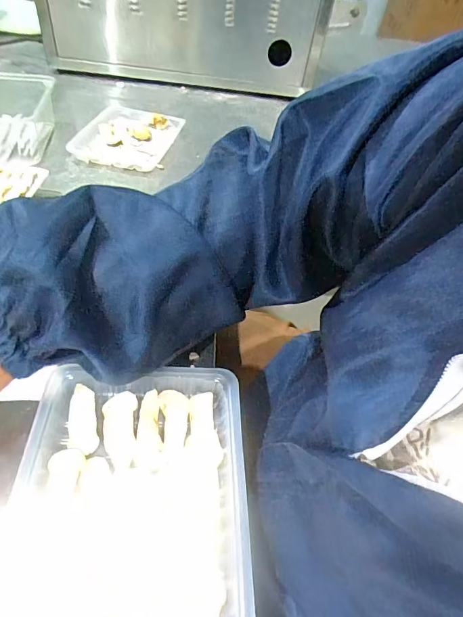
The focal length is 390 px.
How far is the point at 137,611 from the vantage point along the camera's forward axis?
222mm

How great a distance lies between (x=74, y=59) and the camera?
74.7 centimetres

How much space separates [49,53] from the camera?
0.736 m

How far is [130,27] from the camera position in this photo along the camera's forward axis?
0.724 m

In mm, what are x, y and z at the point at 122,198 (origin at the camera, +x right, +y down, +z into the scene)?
(-69, -70, 247)

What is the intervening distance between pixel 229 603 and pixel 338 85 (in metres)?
0.308

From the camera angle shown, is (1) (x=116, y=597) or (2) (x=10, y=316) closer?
(2) (x=10, y=316)

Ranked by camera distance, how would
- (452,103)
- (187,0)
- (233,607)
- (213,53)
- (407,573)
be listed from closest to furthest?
1. (407,573)
2. (452,103)
3. (233,607)
4. (187,0)
5. (213,53)

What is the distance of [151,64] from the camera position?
2.525 ft

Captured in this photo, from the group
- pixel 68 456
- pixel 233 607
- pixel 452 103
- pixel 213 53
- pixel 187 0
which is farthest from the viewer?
pixel 213 53

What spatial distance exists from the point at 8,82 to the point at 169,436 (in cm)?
60.4

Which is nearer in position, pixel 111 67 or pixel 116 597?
pixel 116 597

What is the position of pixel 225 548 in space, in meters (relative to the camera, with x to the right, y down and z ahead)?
(-0.004, 0.152, 0.244)

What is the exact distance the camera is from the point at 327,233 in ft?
0.845

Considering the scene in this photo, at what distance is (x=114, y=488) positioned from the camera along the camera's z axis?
26.0 centimetres

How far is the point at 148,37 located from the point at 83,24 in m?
0.116

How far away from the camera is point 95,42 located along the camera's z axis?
735 mm

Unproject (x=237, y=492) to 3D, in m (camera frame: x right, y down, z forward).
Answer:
(0.004, 0.125, 0.263)

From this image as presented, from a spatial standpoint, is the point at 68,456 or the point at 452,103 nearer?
the point at 452,103

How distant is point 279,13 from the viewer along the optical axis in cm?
71.2

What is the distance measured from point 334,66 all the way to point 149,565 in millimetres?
1527

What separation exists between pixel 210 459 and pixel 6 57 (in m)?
0.940

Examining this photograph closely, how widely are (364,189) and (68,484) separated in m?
0.267
